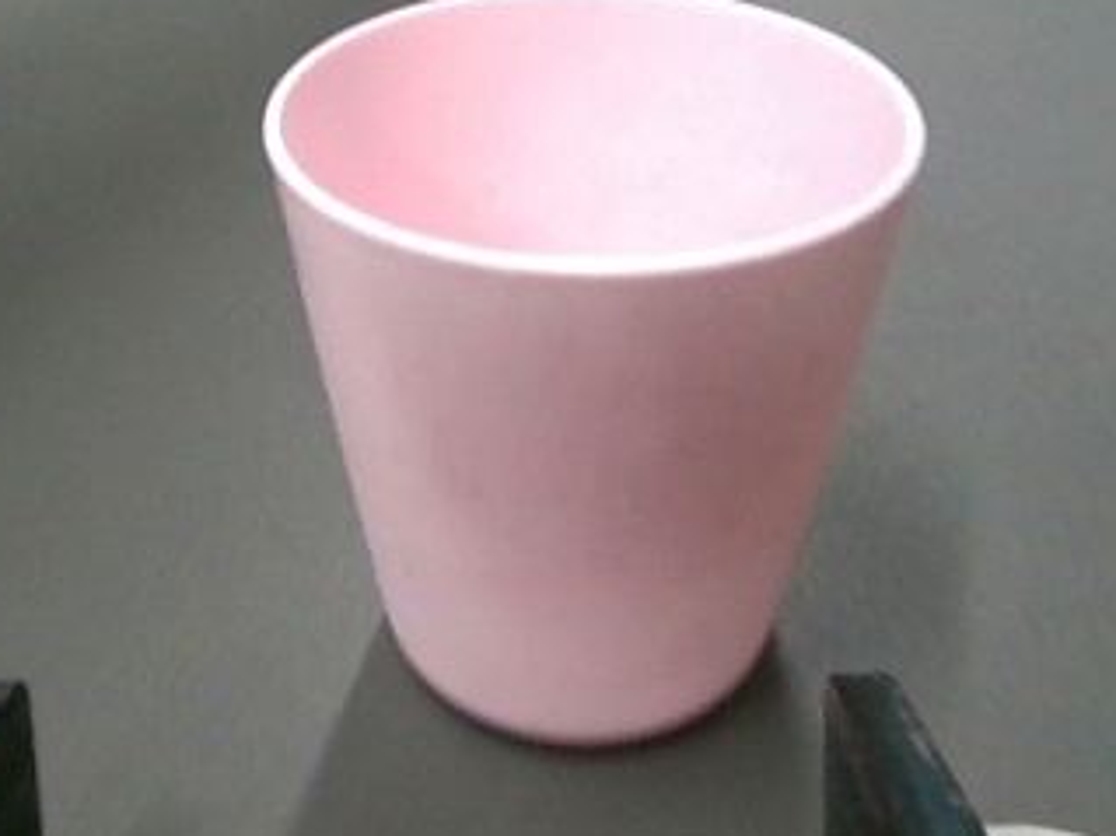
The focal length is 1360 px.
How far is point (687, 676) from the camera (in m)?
0.174
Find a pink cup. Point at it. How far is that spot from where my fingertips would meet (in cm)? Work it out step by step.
Where the fingertips would meet: pixel (436, 768), depth: about 16.4 cm
Pink cup: pixel (592, 215), depth: about 19.5 cm
Forward = object depth - fingertip depth = 19.5 - 16.4 = 3.1 cm
Right of the fingertips: about 2.1 cm
Down from the fingertips: about -6.8 cm
Distance = sqrt(forward^2 + right^2 + down^2) = sqrt(3.1^2 + 2.1^2 + (-6.8)^2) = 7.8 cm
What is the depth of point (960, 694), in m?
0.187
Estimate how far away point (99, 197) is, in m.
0.309
